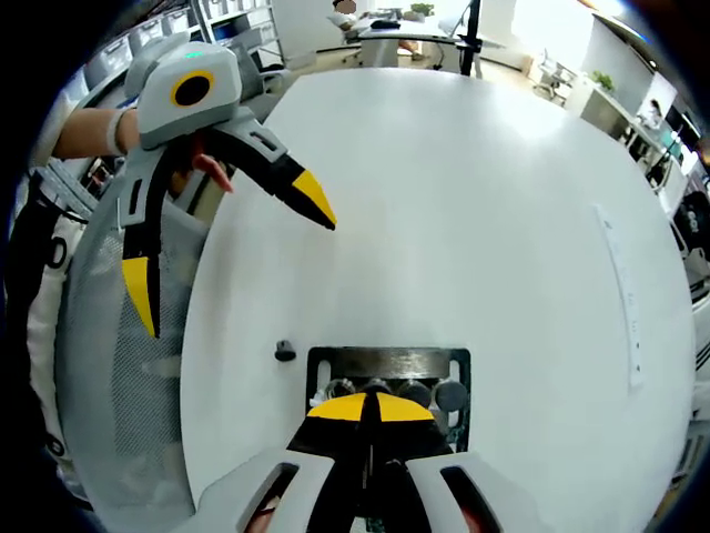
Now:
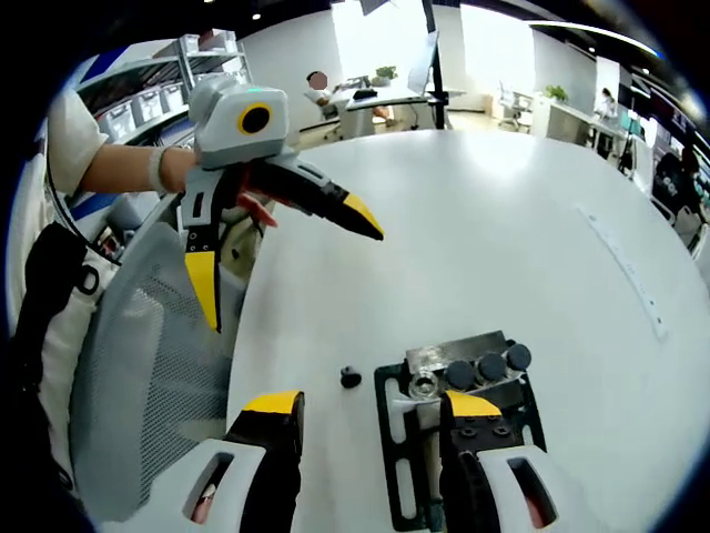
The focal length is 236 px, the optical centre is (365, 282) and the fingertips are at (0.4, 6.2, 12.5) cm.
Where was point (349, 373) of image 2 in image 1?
[283, 350]
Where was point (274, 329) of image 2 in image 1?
[227, 288]
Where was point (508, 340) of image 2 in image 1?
[451, 362]
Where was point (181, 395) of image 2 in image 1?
[145, 338]
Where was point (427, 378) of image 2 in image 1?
[345, 388]
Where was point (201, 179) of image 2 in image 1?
[140, 161]
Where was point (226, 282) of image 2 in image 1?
[187, 229]
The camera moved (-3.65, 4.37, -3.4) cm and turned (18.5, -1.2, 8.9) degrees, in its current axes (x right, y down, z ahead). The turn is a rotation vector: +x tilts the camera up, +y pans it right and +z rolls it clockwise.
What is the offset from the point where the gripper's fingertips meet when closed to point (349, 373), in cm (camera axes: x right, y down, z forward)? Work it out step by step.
Match in image 1: (283, 350)
Lens distortion: small
Corrected for the turn = (283, 350) rotated by (-18.5, 1.2, -8.9) degrees = (295, 458)
Shift in y = 458 - 373 = 85 px
Pixels from centre = 458 - 282 = 176 px
Depth = (focal length · move down - pixels from centre · move ahead) / shift = (236 · 4.37 - 176 · (-3.4)) / 85 = (1031.32 - (-598.4)) / 85 = 1629.72 / 85 = 19.2 cm
Right of the camera ≈ -1.4 cm
Down from the camera ≈ 7.9 cm
Offset = (right, down, depth) - fingertips = (-1.4, 7.9, 19.2) - (0.4, 6.2, 12.5) = (-1.8, 1.7, 6.7) cm
Is that point where the fingertips would close? no
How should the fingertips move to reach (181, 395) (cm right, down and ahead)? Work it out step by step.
Match in image 1: (145, 338)
Lens distortion: too large to triangulate
Depth by eye ≈ 18.0 cm
Right of the camera ≈ -20.6 cm
Down from the camera ≈ 12.7 cm
Offset = (right, down, depth) - fingertips = (-20.6, 12.7, 18.0) - (0.4, 6.2, 12.5) = (-21.0, 6.5, 5.5) cm
Is that point where the fingertips would close? no
